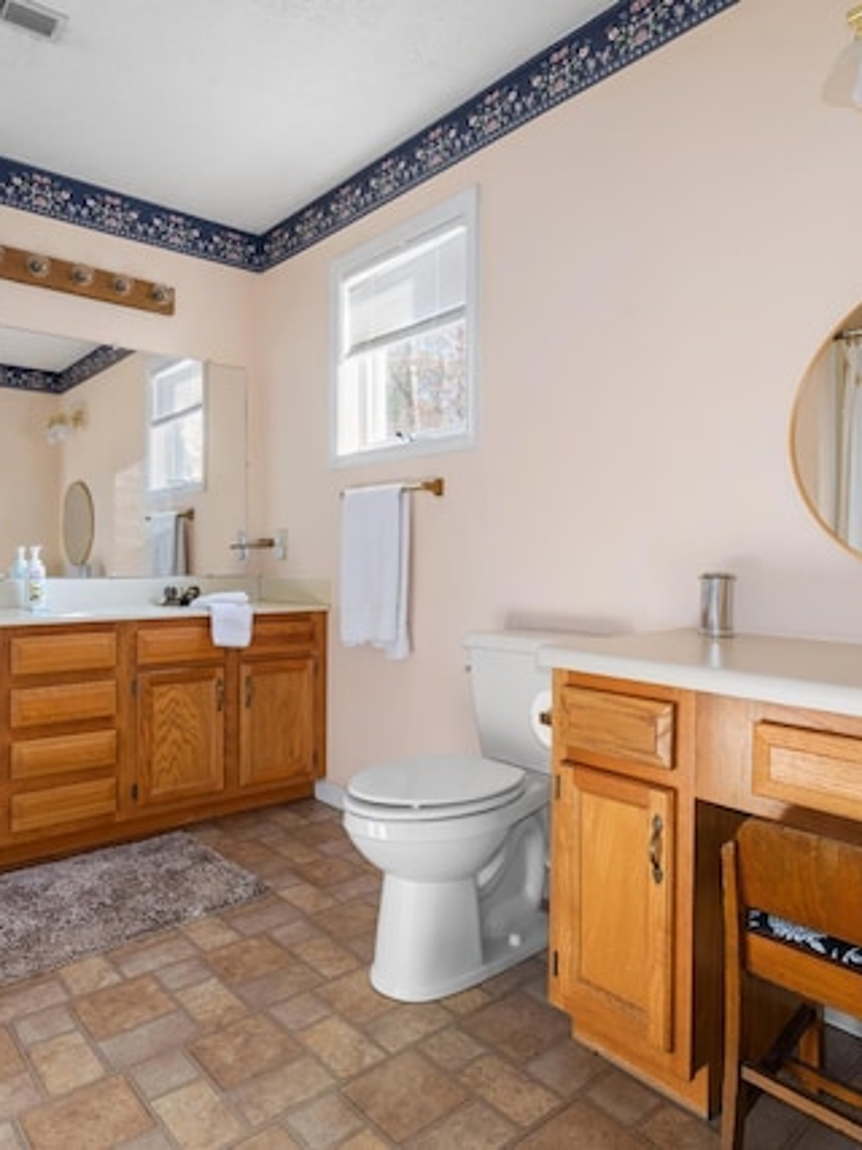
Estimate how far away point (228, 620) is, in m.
2.992
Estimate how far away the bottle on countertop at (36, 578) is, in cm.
300.8
